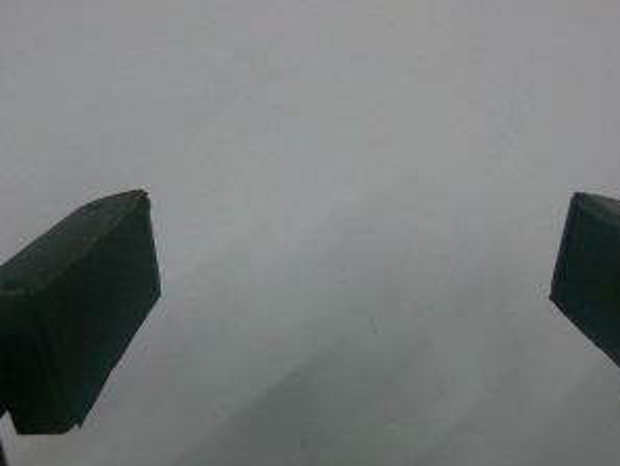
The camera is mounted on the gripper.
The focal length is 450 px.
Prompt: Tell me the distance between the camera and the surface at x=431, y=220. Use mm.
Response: 157 millimeters

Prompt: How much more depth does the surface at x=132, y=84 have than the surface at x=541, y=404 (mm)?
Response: 98 millimeters

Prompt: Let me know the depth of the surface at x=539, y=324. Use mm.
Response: 133 millimeters

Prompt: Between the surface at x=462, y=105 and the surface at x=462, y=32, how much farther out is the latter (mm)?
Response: 30 millimeters

